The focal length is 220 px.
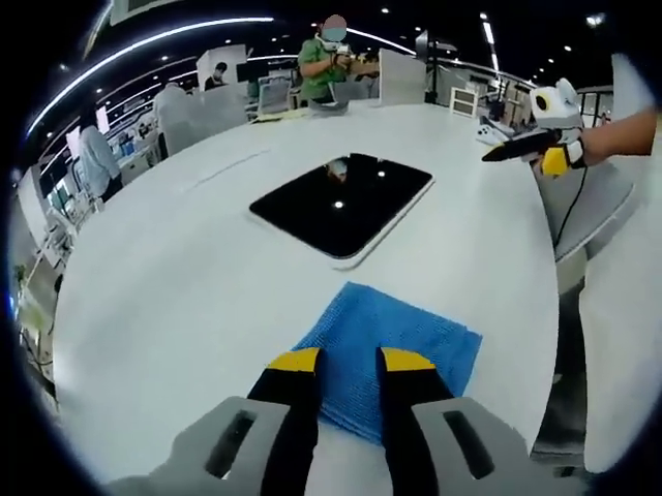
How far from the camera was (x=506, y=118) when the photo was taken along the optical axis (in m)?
4.335

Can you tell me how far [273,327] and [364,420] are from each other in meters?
0.092

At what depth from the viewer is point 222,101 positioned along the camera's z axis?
80.1 centimetres

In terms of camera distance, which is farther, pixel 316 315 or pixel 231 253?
pixel 231 253

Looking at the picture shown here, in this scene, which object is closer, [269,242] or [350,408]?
[350,408]

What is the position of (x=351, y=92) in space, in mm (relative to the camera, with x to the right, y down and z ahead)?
(59, -1279, 1408)

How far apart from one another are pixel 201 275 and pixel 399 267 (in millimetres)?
193

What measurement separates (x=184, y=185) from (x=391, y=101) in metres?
1.191

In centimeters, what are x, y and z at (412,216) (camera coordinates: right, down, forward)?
(7.8, -4.1, 23.9)

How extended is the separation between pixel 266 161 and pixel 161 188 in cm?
29.5

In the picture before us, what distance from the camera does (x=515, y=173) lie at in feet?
1.211

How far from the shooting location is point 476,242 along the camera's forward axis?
0.205 metres

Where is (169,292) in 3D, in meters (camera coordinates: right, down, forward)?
(-0.180, 0.042, 0.169)

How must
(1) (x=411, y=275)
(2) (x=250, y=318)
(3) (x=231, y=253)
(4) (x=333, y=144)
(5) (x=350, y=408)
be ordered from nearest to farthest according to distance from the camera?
(5) (x=350, y=408) < (2) (x=250, y=318) < (1) (x=411, y=275) < (3) (x=231, y=253) < (4) (x=333, y=144)

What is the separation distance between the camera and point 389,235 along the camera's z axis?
0.710 ft

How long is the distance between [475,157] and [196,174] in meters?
0.656

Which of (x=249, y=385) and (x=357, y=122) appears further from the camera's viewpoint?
(x=357, y=122)

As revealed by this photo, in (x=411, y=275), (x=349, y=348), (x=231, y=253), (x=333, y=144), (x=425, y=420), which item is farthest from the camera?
(x=333, y=144)

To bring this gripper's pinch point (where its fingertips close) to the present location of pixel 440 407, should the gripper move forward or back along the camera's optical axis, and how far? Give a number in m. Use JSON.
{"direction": "back", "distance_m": 0.073}

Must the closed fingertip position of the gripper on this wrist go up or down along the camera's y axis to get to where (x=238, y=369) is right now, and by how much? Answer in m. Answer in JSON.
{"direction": "down", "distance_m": 0.031}

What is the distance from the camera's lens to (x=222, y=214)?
0.859 feet

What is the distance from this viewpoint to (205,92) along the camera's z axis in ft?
2.321

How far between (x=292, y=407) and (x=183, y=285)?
0.184 metres

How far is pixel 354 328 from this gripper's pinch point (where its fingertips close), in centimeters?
1.3

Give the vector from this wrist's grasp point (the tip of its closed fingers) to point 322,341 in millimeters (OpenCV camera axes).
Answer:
(-11, 5, 3)

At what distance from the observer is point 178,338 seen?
0.136 m

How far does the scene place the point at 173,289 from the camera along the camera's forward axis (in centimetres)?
17.2
